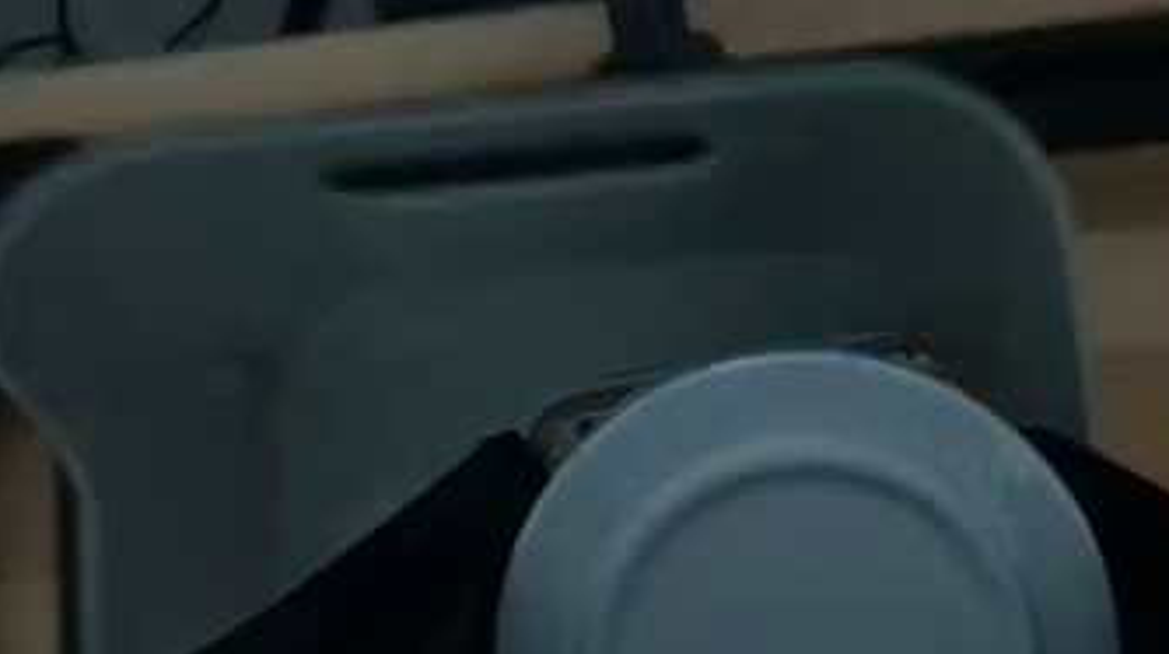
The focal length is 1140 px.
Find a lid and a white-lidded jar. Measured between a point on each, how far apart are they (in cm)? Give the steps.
Lid: at (582, 466), depth ≈ 8.6 cm
White-lidded jar: at (803, 634), depth ≈ 8.1 cm
Gap across the image ≈ 2.0 cm
Depth gap = 8.6 − 8.1 = 0.5 cm
Straight-line distance = √(gap across the image² + depth gap²) = √(2.0² + 0.5²) = 2.1 cm
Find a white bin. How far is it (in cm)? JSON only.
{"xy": [516, 292], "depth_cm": 22.2}
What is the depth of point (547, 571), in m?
0.084
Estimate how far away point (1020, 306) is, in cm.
15.4
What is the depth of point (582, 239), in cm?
20.4
